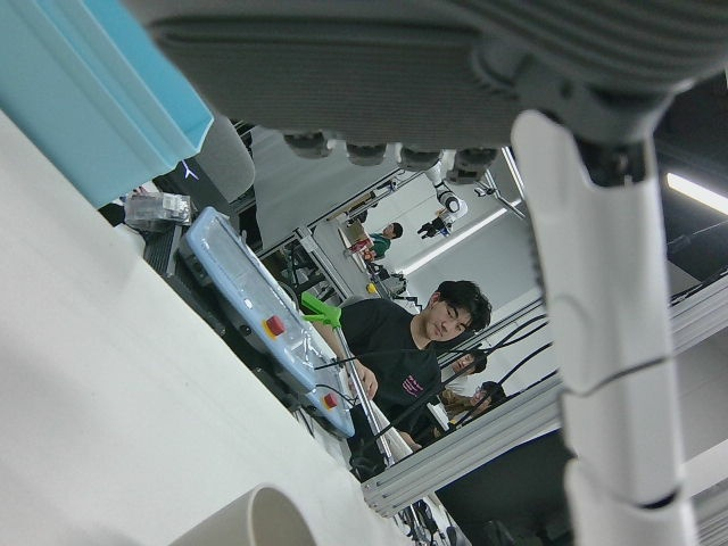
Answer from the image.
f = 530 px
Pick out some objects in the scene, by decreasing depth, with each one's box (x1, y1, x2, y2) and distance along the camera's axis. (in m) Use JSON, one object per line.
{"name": "light blue control panel", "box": [180, 207, 354, 437], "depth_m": 0.748}
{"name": "light blue plastic bin", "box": [0, 0, 213, 207], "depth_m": 0.480}

